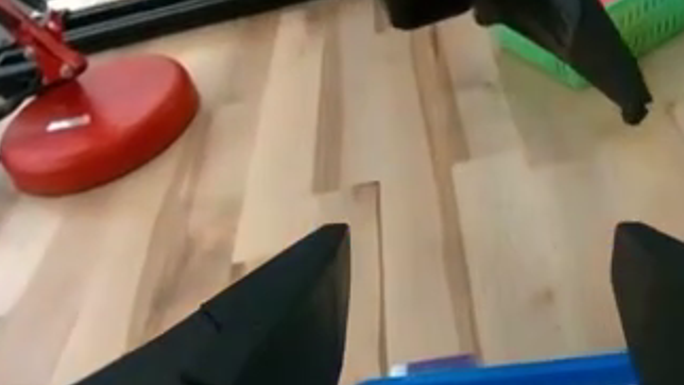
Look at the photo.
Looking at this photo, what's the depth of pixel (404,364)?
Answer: roughly 307 mm
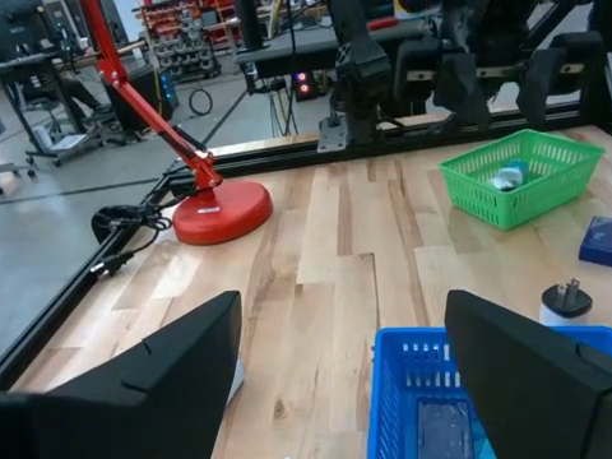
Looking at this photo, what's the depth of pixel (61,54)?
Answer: roughly 3662 mm
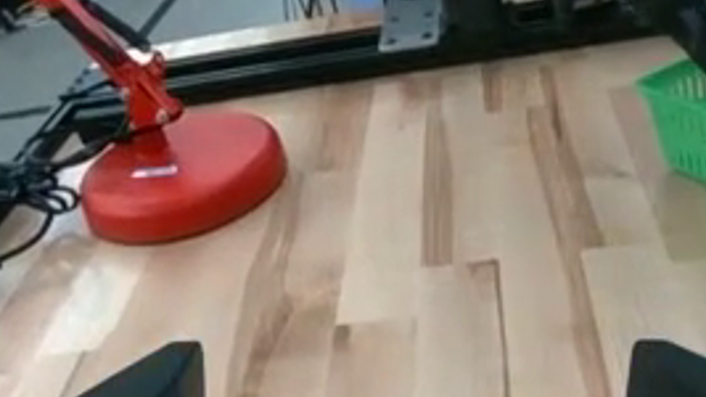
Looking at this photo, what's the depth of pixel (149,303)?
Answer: roughly 503 mm
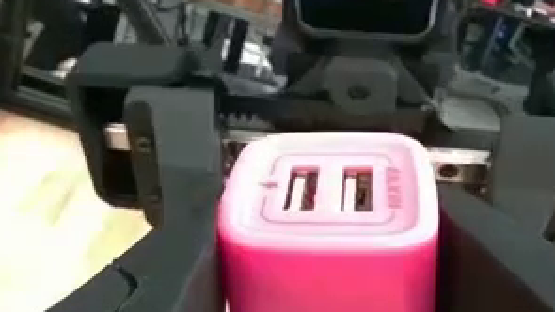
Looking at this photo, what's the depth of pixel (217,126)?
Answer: roughly 183 mm
